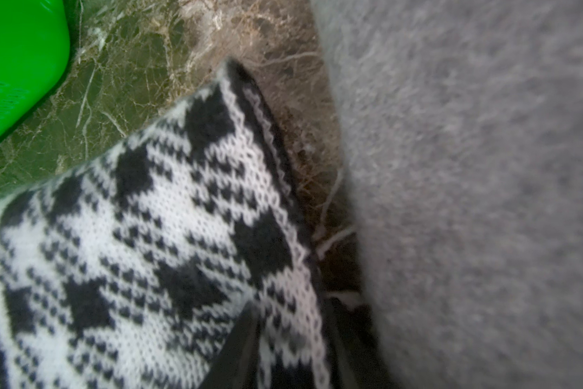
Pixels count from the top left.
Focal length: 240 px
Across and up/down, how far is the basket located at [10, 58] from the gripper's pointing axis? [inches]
Go 7.1 inches left and 3.3 inches up.

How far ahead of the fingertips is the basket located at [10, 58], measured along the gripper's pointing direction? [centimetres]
About 10.3 centimetres along the axis.

